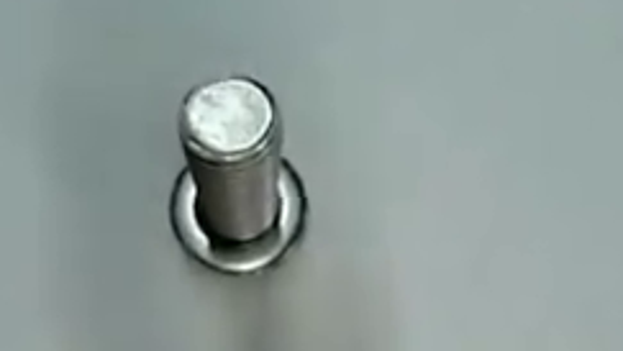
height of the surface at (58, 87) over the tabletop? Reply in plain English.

Its height is 0.0 centimetres.

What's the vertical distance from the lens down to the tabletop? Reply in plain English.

The camera is at 15.1 centimetres.

